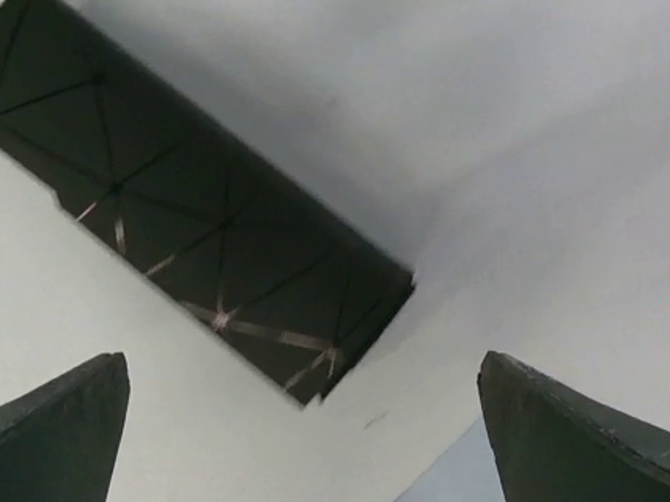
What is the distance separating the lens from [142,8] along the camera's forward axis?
0.233 meters

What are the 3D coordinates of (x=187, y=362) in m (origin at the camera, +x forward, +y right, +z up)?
(0.232, -0.057, -0.043)

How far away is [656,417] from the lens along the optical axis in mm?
225

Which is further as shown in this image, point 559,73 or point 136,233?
point 559,73

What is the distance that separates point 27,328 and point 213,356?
0.248 ft

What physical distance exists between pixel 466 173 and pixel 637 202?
0.061m

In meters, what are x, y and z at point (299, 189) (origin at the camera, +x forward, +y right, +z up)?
(0.205, -0.012, 0.020)

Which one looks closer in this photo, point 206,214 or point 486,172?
point 206,214

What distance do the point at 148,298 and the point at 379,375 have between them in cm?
9.3

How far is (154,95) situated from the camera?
20.9 cm

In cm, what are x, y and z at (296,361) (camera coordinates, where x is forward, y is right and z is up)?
(20.3, -1.3, -3.7)

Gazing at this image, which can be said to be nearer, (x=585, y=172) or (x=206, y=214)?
(x=206, y=214)

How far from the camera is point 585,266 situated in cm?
22.6

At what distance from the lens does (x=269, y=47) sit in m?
0.231

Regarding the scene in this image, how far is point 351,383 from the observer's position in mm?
229

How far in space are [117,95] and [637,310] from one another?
0.648 ft

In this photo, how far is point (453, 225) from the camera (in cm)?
22.8

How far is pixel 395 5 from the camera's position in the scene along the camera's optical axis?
22.9 centimetres

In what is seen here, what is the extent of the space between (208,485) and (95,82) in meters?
0.153

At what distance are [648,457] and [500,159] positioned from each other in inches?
6.19

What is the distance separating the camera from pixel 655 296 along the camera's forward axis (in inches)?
8.85
